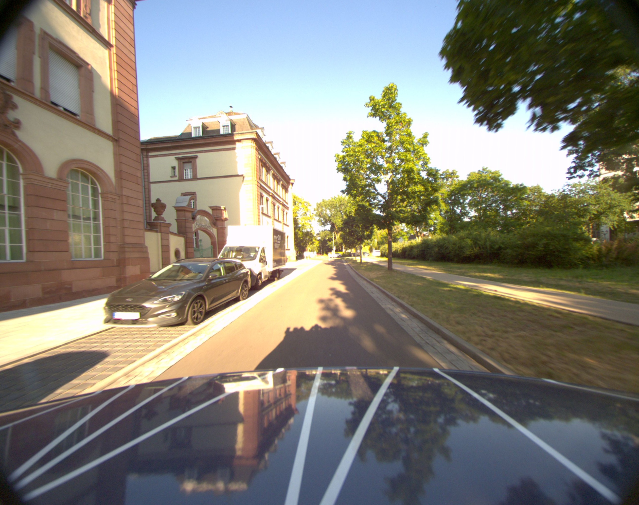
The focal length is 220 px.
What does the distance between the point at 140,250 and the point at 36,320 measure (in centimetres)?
501

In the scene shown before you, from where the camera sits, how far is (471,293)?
7595mm

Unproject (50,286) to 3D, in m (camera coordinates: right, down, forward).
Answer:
(-9.00, 1.05, 7.48)

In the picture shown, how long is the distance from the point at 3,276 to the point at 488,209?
8373 centimetres

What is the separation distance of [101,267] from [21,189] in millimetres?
3328

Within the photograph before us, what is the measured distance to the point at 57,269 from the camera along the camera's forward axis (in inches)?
303

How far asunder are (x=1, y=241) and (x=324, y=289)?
35.3 ft

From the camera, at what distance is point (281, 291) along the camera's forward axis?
10222 mm

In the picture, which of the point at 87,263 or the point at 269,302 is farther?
the point at 87,263

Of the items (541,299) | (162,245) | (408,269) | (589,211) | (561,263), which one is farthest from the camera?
(589,211)

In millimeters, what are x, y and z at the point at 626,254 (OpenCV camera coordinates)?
(11804, -7, 8671)

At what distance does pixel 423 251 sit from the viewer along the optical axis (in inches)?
894

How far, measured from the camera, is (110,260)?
944 cm

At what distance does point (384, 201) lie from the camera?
12.6 metres

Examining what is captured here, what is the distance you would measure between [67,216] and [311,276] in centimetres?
1215

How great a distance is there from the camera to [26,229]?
712 cm

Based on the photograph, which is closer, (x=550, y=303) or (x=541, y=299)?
(x=550, y=303)

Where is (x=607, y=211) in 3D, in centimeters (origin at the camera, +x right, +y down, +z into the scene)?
(5092, -773, 3981)

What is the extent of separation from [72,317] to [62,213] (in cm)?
412

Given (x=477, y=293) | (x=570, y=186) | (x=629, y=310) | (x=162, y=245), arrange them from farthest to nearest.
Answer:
(x=570, y=186), (x=162, y=245), (x=477, y=293), (x=629, y=310)

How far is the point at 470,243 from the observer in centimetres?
1560

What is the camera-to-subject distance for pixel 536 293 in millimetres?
7326
